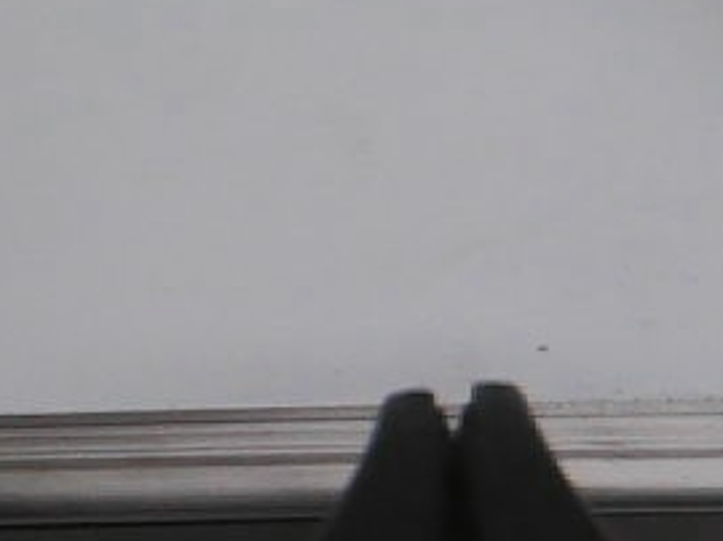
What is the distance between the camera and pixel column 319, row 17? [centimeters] Measured from the camera, pixel column 319, row 17 is 29.3 cm away.
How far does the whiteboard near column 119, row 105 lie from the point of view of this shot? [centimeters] From the lens, the whiteboard near column 119, row 105 is about 29.3 cm away.
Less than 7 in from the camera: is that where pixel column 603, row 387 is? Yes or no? No
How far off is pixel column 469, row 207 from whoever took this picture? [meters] The estimated depth of pixel column 469, row 207 from the camera is 0.283 m.
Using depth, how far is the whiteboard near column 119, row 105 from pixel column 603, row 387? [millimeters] The distance from the whiteboard near column 119, row 105 to pixel column 603, row 387 is 122 mm.
